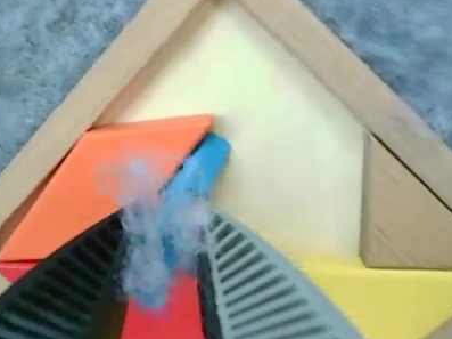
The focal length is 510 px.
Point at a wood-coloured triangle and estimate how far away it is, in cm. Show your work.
Position in the image: (410, 222)
Edge pixels: (373, 266), (437, 200)
Size in pixels = sqrt((437 - 373)^2 + (266 - 200)^2) = 92 px
Physical size ≈ 2.3 cm
Depth = focal length * physical size / size in pixels = 510 * 2.3 / 92 = 12.8 cm
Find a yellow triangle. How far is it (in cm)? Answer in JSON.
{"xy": [404, 300], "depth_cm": 13.3}
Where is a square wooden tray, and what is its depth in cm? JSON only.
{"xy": [144, 38], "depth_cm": 13.0}
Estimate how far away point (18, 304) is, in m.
0.093
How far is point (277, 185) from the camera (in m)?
0.137
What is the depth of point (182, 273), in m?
0.116
